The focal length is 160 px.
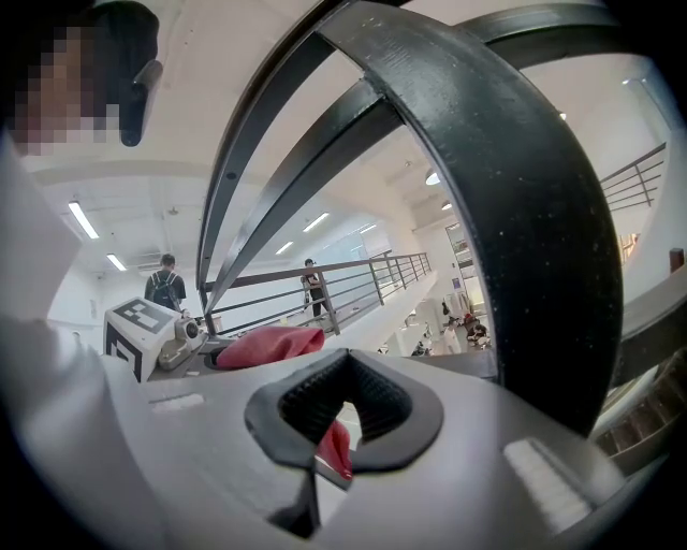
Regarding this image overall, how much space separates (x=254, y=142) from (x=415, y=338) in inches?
160.60

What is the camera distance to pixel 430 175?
2.649m

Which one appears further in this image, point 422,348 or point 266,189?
point 422,348

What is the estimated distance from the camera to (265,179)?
161.6 centimetres

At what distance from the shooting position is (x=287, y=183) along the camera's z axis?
125 mm

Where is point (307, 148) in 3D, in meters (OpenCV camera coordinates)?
(-0.031, -0.093, 0.103)

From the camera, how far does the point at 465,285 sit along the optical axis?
5.883 metres

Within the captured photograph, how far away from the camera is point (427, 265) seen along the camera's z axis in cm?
654.3

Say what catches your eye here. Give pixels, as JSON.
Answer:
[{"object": "thick bar", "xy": [537, 216]}]

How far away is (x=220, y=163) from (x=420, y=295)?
4293 mm

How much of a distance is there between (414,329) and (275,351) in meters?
4.537

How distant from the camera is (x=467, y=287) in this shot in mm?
5846

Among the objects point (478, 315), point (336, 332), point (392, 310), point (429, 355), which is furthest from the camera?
point (478, 315)

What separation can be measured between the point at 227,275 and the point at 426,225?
7.135 meters

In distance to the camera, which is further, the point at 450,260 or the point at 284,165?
the point at 450,260

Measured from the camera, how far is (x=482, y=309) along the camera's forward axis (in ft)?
18.183

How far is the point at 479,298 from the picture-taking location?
561.1cm

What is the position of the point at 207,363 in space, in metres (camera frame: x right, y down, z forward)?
(-0.145, 0.094, 0.122)
